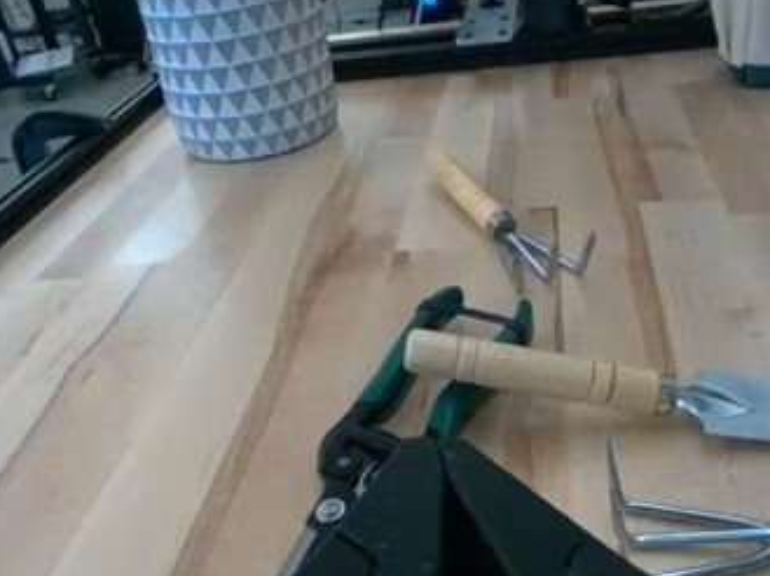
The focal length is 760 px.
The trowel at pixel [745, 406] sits 20.2 cm from the gripper's fingertips.
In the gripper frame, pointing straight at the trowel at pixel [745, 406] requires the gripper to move down.
